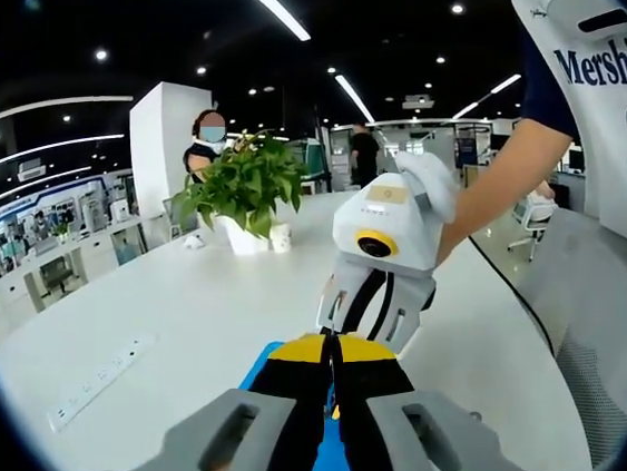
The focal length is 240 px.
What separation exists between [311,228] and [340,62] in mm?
3564

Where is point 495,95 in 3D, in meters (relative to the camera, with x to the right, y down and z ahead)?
(4.004, -3.152, 3.359)

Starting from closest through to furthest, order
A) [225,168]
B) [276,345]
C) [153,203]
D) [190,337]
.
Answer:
1. [276,345]
2. [190,337]
3. [225,168]
4. [153,203]

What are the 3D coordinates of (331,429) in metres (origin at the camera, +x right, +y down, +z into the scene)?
(0.012, 0.176, 0.159)

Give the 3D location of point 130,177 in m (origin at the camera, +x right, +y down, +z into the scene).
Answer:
(-3.507, -1.060, 3.381)

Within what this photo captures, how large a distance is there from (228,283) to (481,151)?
20.637ft

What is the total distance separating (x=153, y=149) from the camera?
254.6 centimetres

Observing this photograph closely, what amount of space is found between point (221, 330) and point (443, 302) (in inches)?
14.25

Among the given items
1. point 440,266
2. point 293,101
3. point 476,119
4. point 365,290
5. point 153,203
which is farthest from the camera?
point 476,119

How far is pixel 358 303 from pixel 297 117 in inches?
69.12

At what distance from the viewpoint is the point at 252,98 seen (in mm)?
3949

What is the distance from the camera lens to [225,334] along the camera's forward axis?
0.328 metres

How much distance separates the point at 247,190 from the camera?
57.0 centimetres

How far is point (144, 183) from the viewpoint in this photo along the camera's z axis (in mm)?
2753

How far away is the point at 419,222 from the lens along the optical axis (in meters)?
0.130

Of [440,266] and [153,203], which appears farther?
[153,203]

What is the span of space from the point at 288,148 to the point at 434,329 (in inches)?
22.47

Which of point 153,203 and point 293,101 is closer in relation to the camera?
point 293,101

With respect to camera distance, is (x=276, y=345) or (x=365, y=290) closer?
(x=365, y=290)

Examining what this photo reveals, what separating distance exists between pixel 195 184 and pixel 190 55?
3.070 metres

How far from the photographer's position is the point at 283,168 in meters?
0.603

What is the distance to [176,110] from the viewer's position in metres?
2.605

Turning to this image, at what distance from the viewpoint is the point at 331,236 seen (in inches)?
29.43
